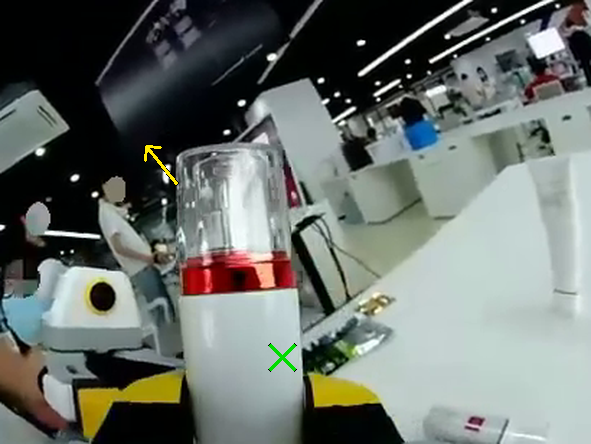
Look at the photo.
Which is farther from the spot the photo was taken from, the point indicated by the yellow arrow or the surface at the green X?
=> Looks like the point indicated by the yellow arrow.
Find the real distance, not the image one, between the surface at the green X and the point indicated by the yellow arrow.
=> 34.3 inches
